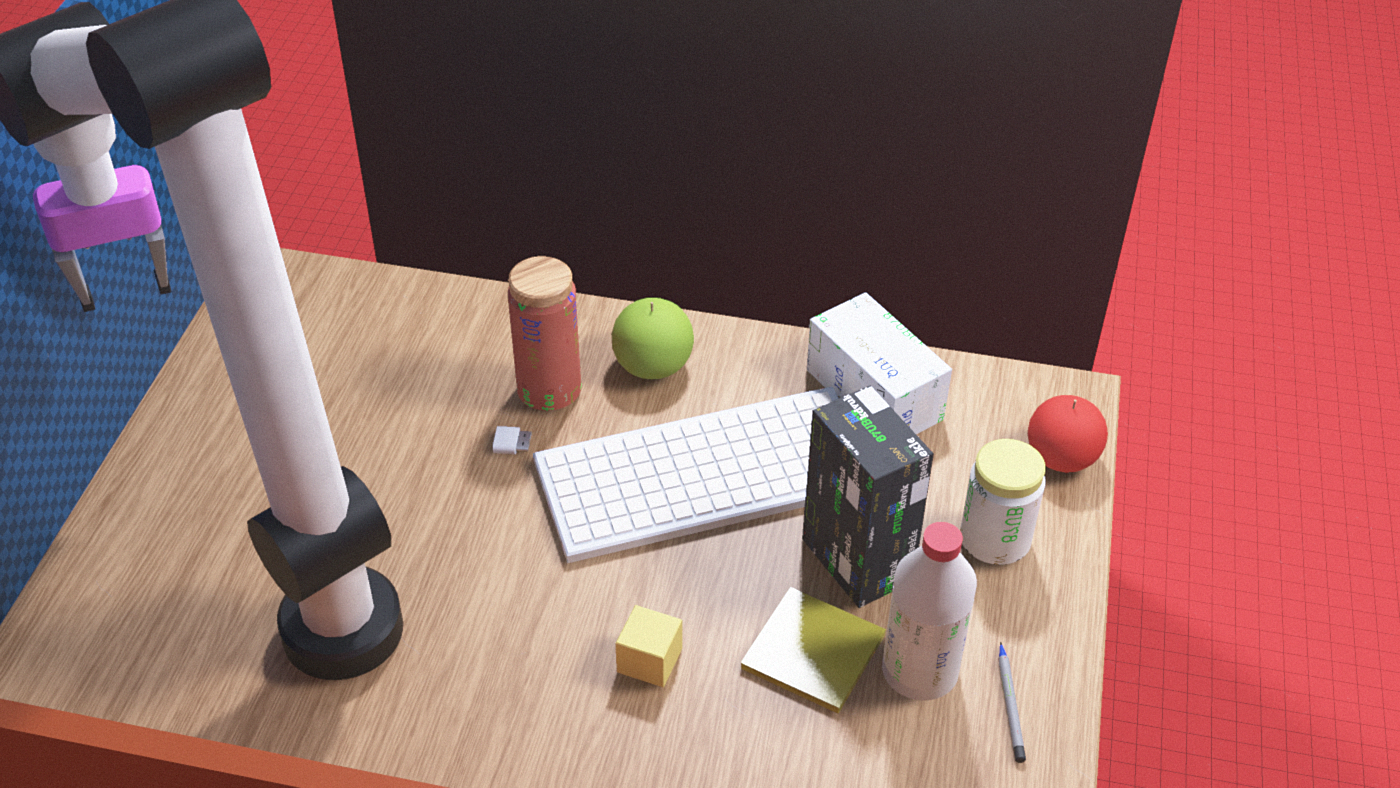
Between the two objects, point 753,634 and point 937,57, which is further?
point 937,57

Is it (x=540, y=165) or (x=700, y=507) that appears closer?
(x=700, y=507)

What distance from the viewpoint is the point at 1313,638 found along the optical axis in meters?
2.27

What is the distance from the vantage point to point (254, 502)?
1.55 meters

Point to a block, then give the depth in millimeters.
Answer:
[649, 646], 1392 millimeters

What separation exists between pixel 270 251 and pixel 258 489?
0.46 m

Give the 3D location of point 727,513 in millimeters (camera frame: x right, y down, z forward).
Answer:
(25, 109, 1531)

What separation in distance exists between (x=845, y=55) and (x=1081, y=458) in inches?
23.46

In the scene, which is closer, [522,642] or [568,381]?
[522,642]

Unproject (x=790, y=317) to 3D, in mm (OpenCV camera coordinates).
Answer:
(118, -100, 2203)

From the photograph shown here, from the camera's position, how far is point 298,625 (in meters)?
1.41

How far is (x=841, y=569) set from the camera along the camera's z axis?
1.48 meters

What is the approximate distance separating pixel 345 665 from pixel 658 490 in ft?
1.07

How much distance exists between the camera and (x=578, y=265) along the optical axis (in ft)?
7.28

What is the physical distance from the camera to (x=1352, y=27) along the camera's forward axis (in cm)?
330.4

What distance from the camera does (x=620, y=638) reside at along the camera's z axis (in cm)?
139.7

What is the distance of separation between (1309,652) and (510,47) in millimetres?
1312

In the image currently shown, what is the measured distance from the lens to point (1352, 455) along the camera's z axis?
8.217 ft

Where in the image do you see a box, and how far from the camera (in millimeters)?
[864, 492], 1377 millimeters
